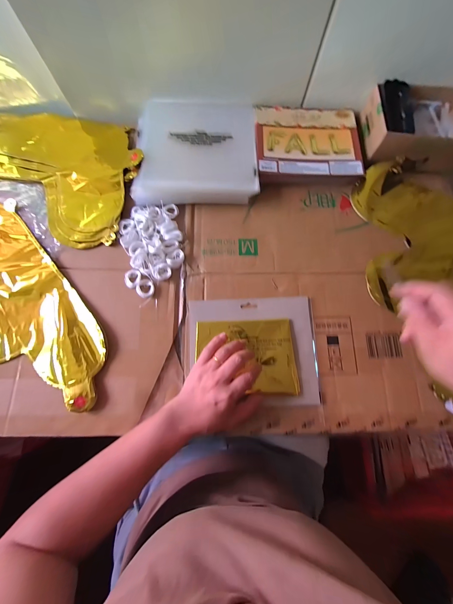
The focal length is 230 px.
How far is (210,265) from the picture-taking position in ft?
1.296

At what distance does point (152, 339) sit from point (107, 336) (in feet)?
0.226

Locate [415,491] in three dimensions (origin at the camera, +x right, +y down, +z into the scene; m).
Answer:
(0.567, 0.570, 0.695)

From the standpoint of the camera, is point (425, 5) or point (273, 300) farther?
point (425, 5)

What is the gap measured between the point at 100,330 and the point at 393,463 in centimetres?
78.7

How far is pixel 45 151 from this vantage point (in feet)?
1.485

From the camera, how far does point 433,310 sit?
248 millimetres

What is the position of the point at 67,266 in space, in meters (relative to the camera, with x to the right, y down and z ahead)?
(-0.268, -0.060, 0.392)

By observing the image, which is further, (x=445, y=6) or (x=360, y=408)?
(x=445, y=6)

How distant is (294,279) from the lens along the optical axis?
393 millimetres

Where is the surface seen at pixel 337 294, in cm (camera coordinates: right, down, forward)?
(18.8, -1.3, 39.3)

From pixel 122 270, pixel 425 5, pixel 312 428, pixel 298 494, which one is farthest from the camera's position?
pixel 425 5

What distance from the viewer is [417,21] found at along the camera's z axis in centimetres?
50.0

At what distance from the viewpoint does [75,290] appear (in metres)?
0.380

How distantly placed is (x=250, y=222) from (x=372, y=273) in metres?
0.229

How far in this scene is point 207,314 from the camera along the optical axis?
1.231ft

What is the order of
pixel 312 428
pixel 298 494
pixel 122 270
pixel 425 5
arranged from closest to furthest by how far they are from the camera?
pixel 312 428 → pixel 122 270 → pixel 298 494 → pixel 425 5

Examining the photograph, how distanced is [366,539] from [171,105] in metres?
1.093

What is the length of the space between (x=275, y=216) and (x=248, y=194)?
6.2cm

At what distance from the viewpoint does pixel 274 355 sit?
0.357 meters

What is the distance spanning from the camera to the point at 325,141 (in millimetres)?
445

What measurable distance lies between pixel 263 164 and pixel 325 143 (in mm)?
134

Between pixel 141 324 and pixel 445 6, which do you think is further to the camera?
pixel 445 6
